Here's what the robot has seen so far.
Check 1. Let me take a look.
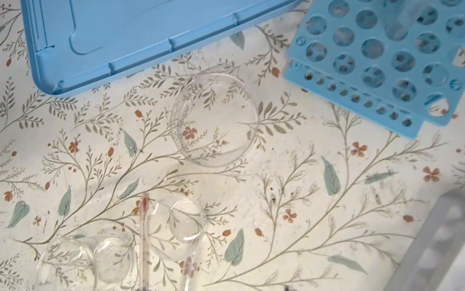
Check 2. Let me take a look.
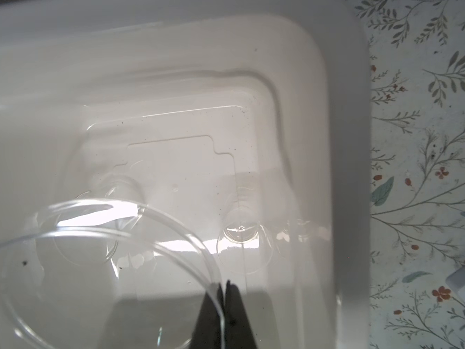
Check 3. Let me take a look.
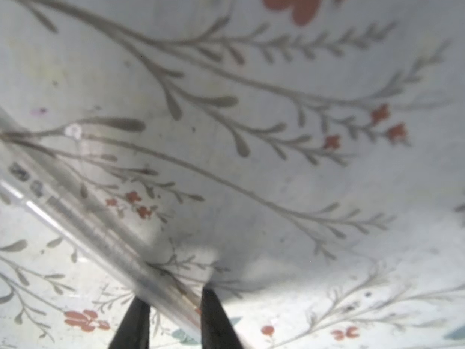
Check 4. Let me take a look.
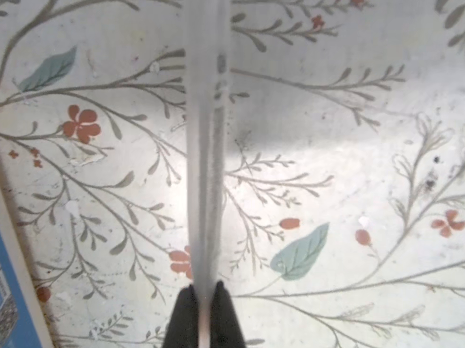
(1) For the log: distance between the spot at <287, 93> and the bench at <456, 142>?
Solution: 6.5 centimetres
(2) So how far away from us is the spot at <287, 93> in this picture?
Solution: 11.6 centimetres
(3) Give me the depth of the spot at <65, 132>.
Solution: 12.3 centimetres
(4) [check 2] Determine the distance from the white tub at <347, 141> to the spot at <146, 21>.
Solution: 7.1 centimetres
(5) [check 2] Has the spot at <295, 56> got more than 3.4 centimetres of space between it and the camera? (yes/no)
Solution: yes
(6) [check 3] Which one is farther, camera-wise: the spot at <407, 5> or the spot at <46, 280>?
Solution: the spot at <46, 280>
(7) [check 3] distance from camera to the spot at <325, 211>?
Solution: 7.7 centimetres
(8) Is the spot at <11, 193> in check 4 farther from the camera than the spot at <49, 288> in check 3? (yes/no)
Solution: yes
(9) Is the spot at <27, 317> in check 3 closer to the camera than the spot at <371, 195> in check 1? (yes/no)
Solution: yes
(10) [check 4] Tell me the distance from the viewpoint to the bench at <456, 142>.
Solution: 12.4 centimetres
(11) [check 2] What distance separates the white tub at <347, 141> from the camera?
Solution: 7.5 centimetres
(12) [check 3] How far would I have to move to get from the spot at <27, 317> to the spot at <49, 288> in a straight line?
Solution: 2.7 centimetres
